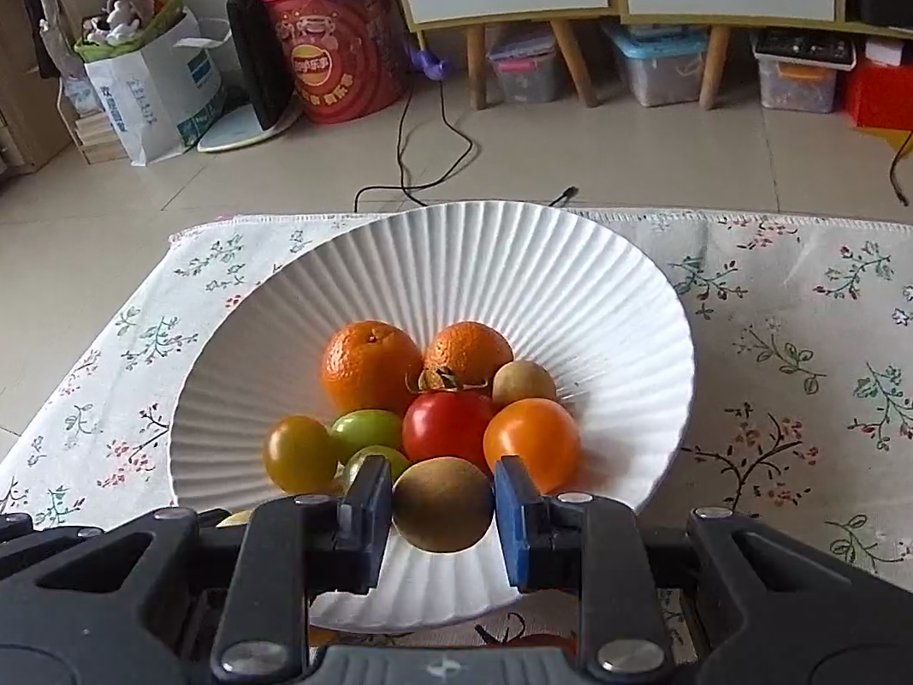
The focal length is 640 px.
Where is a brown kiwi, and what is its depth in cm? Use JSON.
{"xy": [444, 500], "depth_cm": 12.9}
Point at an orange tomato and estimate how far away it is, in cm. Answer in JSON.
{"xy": [534, 431], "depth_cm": 19.3}
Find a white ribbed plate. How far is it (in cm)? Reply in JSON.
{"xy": [577, 303], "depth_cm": 26.3}
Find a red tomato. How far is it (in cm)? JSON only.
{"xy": [444, 423], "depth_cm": 21.4}
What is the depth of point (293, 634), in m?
0.060
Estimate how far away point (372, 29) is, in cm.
121.3
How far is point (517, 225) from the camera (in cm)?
29.3
